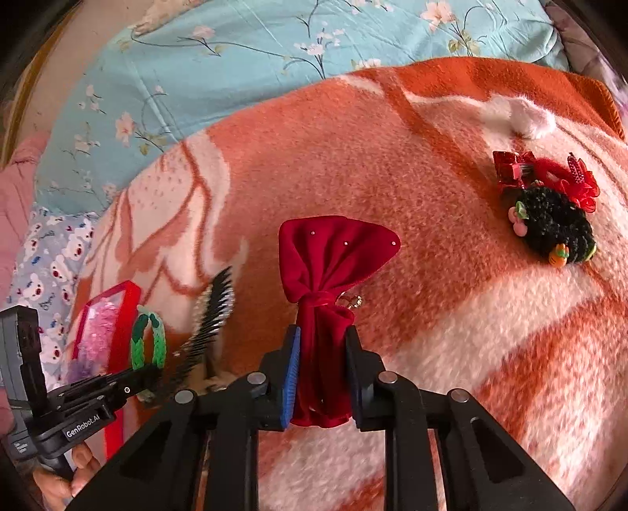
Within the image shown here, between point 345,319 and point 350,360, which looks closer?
point 350,360

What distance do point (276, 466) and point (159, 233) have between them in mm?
350

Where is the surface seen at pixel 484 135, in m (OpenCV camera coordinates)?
(0.156, -0.126, 0.162)

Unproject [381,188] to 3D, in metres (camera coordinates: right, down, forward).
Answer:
(0.050, -0.065, 0.181)

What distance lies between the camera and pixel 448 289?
124 mm

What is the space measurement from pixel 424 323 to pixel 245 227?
201 millimetres

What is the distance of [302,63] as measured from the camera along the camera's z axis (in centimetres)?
26.3

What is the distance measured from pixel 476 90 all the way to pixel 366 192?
0.252m

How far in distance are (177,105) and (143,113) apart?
7.3 cm

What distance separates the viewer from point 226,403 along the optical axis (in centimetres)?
6.4

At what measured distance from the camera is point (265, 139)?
11.35 inches

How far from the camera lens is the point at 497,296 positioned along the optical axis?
10.8 cm

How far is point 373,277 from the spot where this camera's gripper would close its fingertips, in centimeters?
5.2

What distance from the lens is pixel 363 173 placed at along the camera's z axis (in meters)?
0.197

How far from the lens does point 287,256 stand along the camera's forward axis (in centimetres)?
14.2

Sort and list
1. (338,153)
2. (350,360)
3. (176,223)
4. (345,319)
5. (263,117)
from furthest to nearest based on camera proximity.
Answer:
(176,223) > (263,117) > (338,153) > (345,319) > (350,360)

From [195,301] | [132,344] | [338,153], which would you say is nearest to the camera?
[132,344]

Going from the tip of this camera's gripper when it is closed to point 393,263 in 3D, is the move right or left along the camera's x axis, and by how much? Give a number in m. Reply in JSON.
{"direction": "right", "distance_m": 0.046}

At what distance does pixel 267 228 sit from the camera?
0.228m

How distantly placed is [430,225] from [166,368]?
25.2 cm

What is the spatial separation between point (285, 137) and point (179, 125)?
218 mm

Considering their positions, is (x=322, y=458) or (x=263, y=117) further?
(x=263, y=117)

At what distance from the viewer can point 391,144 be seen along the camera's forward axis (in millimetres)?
202

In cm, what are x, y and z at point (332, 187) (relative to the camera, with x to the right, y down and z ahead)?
(1.2, -7.3, 20.6)

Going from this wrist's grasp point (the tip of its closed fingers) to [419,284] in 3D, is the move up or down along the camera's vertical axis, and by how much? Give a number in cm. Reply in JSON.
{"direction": "up", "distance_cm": 2.8}

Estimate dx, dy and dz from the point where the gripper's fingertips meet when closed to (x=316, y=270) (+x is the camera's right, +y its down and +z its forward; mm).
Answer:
(-2, -36, 8)

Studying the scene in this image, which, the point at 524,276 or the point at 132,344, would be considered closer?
the point at 524,276
